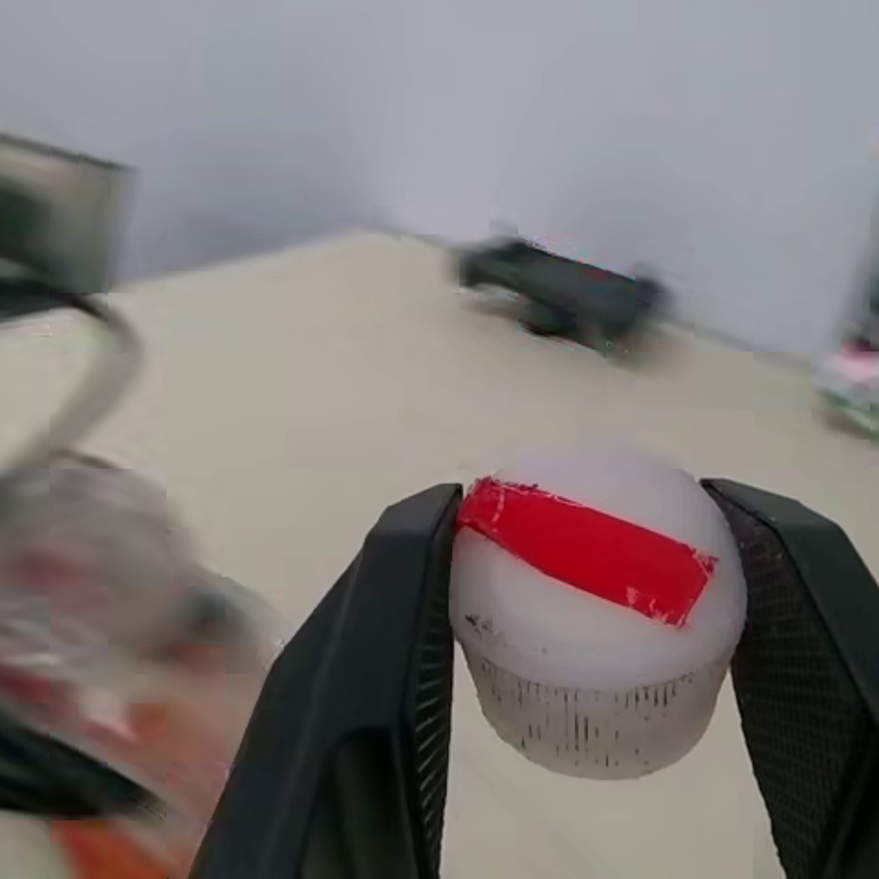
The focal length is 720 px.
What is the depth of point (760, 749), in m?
0.08
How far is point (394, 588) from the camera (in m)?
0.07
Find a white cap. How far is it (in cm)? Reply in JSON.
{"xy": [596, 632], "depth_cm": 7.3}
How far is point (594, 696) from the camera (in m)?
0.07
